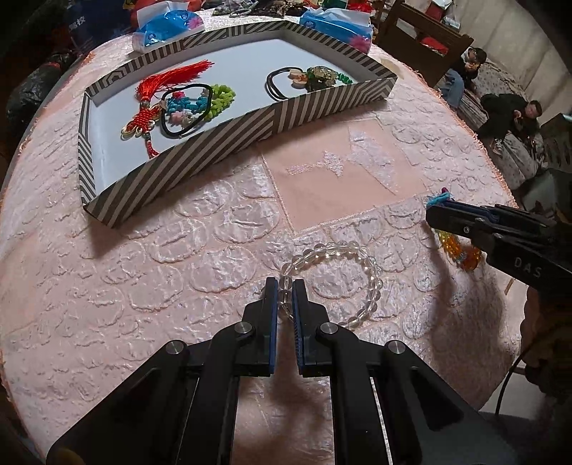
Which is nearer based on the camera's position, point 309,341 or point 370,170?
point 309,341

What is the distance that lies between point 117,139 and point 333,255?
0.23m

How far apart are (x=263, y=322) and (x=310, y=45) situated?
14.46 inches

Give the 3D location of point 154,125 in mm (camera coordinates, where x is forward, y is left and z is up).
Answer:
(165, 122, 103)

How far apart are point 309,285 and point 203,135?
113mm

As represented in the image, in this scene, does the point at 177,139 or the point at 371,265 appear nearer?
the point at 371,265

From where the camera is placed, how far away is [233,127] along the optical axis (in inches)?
5.21

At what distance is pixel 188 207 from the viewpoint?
141 millimetres

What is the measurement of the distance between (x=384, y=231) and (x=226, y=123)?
0.431 feet

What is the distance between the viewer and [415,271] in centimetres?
14.0

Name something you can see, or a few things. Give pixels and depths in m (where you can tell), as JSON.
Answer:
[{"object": "striped tray", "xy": [215, 150], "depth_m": 0.141}, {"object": "clear round-bead bracelet", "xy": [335, 283]}, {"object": "pink bumpy tablecloth", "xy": [143, 272], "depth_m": 0.122}]

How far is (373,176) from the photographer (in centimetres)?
16.6

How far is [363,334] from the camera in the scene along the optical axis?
4.76 inches

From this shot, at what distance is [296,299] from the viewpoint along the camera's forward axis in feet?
0.33

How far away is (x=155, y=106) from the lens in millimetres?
165

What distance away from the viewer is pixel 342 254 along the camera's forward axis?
13.9 cm

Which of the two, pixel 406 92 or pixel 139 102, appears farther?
pixel 406 92

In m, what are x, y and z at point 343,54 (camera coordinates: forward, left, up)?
(0.222, -0.083, 0.249)
